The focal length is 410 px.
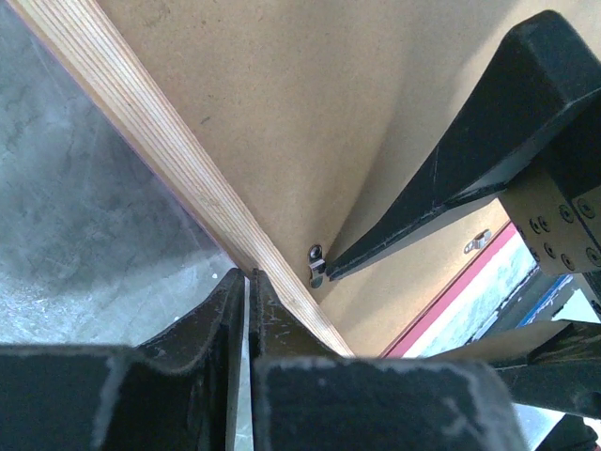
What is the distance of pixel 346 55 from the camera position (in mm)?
146

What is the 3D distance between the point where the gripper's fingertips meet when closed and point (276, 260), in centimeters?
1.2

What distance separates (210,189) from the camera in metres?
0.12

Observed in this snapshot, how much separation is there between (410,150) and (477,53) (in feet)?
0.17

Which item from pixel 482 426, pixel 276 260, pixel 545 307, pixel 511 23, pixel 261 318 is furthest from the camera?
pixel 545 307

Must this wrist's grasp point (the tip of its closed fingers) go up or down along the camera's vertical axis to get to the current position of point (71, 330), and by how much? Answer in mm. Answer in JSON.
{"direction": "down", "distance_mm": 19}

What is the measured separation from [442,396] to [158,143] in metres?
0.10

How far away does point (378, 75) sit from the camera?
159 mm

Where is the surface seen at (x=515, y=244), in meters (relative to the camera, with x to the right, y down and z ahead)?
(0.164, 0.015, 0.326)

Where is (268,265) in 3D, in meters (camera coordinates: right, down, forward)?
(-0.012, 0.015, 0.151)

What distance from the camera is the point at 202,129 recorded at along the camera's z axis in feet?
0.41

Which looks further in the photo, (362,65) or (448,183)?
(362,65)

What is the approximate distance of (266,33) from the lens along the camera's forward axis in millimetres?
124

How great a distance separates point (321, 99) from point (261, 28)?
0.03 m

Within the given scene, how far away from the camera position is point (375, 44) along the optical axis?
0.499ft

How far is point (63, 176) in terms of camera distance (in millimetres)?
115

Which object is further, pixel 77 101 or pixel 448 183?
pixel 448 183

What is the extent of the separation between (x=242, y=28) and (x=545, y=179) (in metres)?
0.11

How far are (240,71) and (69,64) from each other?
5.0 centimetres

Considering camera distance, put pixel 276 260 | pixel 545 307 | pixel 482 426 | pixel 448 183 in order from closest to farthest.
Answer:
pixel 482 426, pixel 448 183, pixel 276 260, pixel 545 307

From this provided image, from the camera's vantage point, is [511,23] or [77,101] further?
[511,23]

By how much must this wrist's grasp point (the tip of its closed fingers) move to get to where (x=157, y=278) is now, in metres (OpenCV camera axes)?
(-0.034, 0.002, 0.000)

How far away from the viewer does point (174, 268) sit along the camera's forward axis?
15.0cm

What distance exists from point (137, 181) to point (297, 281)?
0.07 m

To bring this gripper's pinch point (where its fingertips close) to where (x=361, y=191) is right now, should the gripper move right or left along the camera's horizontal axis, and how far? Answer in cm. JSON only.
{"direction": "right", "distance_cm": 4.6}

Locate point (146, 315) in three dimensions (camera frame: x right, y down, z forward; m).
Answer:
(-0.059, 0.035, 0.151)

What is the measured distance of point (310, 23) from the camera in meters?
0.13
